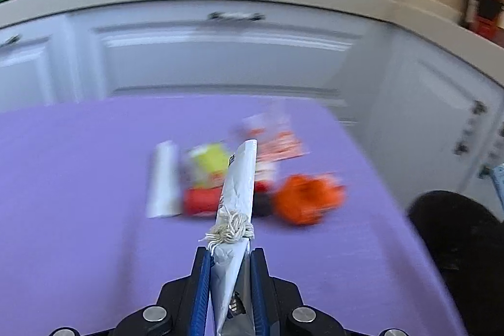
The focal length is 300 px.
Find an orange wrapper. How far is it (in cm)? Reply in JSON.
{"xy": [305, 201], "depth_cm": 22.8}
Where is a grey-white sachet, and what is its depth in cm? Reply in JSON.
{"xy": [238, 201], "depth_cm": 13.3}
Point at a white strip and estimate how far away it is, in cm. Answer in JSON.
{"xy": [163, 186], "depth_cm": 26.4}
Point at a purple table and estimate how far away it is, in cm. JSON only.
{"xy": [12, 220], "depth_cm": 22.4}
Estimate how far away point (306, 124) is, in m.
0.37
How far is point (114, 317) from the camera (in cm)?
17.3
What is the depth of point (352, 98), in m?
0.77
